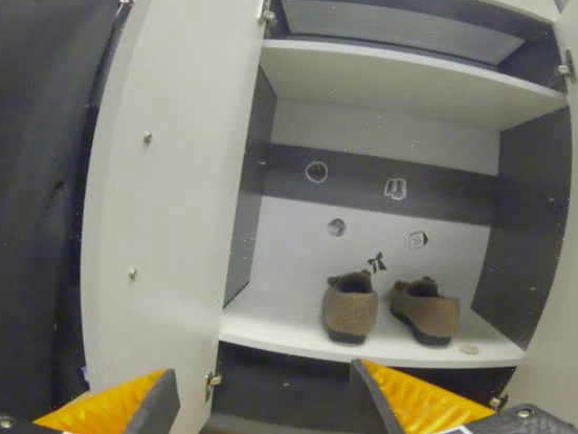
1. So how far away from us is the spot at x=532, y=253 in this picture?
It's about 0.484 metres away.
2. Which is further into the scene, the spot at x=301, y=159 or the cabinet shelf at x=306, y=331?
That's the spot at x=301, y=159.
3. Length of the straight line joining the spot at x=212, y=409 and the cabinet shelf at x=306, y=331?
approx 0.240 metres
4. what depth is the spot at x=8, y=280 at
Around 0.717 metres.
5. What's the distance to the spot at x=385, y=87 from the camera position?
I'd say 0.512 metres.
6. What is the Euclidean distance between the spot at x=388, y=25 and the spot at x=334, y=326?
It comes to 0.643 metres.
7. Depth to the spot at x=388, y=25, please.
The spot at x=388, y=25 sits about 0.558 metres away.
